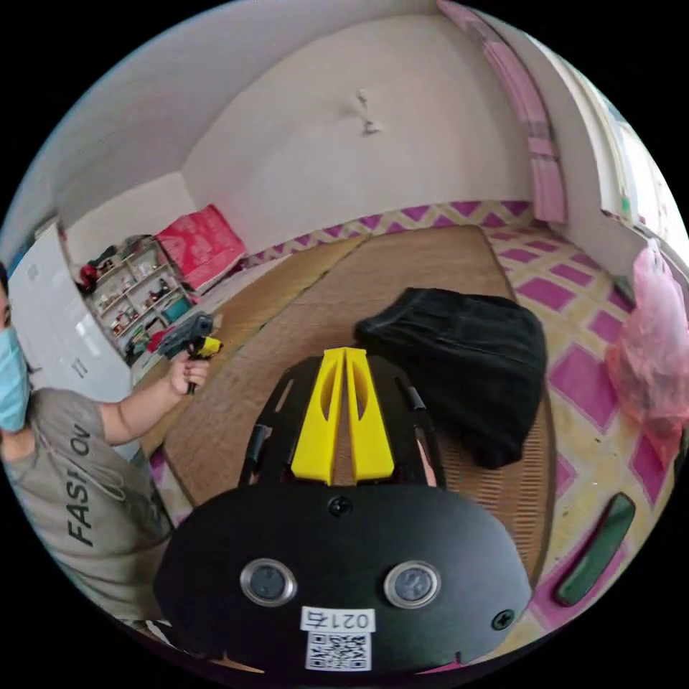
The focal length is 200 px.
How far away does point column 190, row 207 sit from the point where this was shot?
About 3011 millimeters
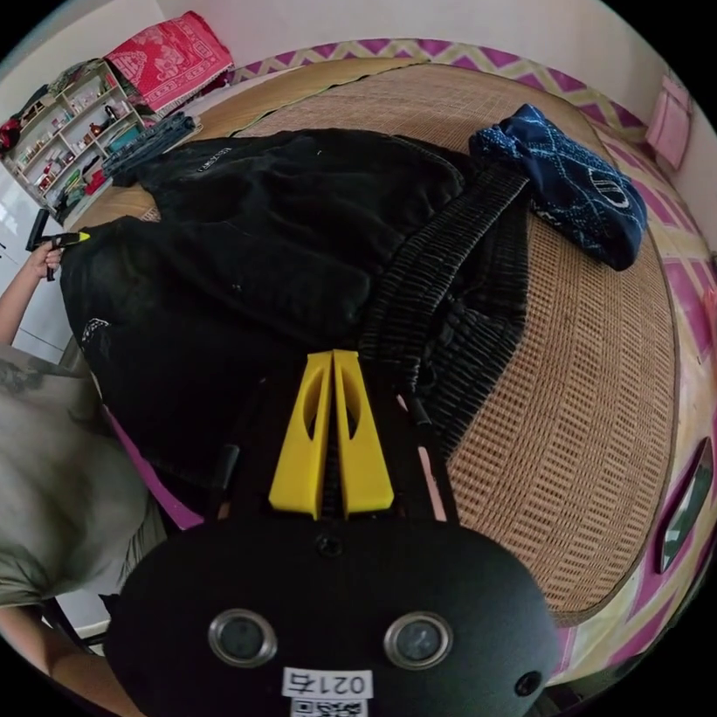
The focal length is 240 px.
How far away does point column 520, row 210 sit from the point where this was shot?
About 296 millimeters
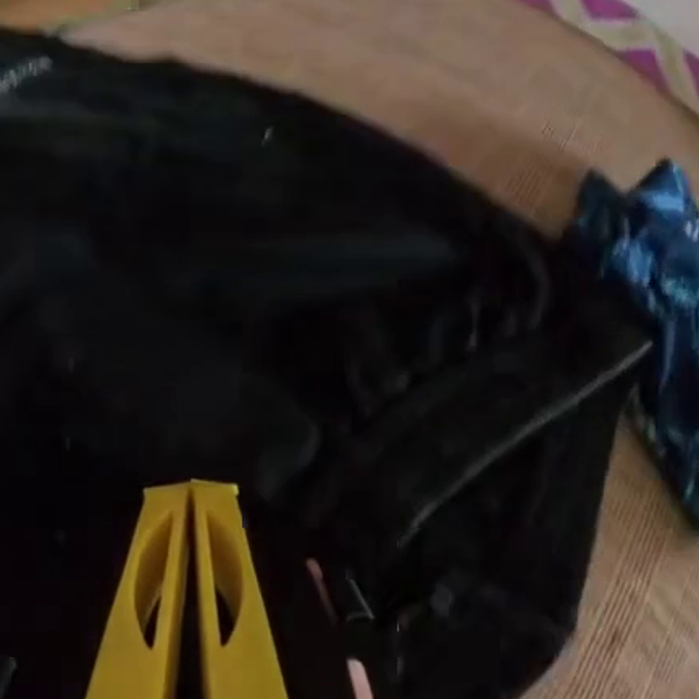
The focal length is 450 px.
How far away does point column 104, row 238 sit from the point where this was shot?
About 327 millimeters
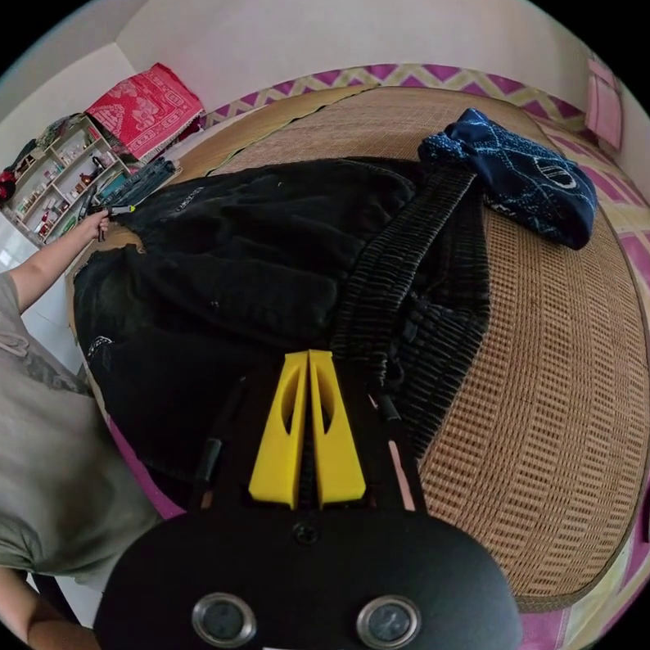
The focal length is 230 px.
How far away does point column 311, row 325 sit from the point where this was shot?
About 252 millimeters
